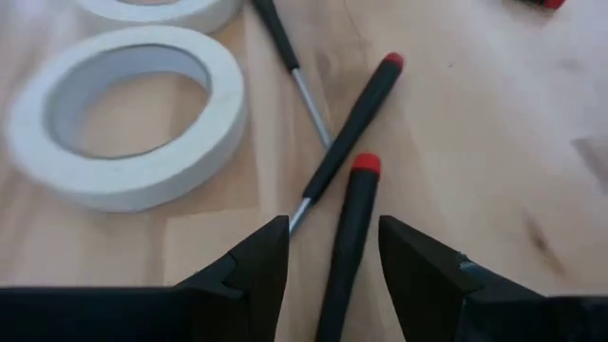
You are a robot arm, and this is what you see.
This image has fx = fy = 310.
is the spot at (x=223, y=72) more distant from the lens than the spot at (x=387, y=321)
[A] No
[B] Yes
=> [B]
What's the camera depth reading for the spot at (x=47, y=220)?
[A] 14 cm
[B] 22 cm
=> [A]
From where the camera stands, is the spot at (x=47, y=181) or the spot at (x=560, y=72) closer?
[A] the spot at (x=47, y=181)
[B] the spot at (x=560, y=72)
=> [A]
How much distance separates the camera from the spot at (x=233, y=126)?
[A] 15 cm
[B] 30 cm
[C] 60 cm
=> [A]
Say whether the spot at (x=13, y=263) is located less than 5.7 cm from the camera that shot this.
[A] No
[B] Yes
=> [A]
